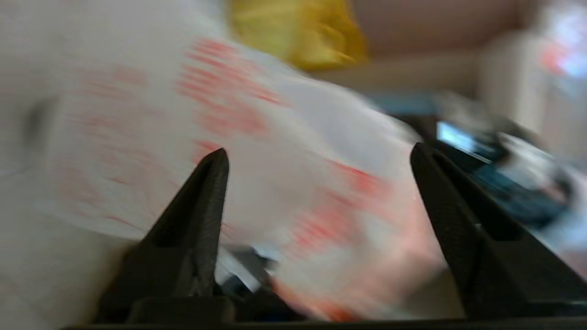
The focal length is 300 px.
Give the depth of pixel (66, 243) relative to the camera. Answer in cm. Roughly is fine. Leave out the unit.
70
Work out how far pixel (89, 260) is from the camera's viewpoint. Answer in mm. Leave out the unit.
738
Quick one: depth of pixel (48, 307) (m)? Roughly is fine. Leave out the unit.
0.68
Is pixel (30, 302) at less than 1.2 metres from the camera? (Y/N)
Y
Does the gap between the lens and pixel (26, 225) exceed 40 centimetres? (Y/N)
Y
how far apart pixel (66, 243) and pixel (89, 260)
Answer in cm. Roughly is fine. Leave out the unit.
7
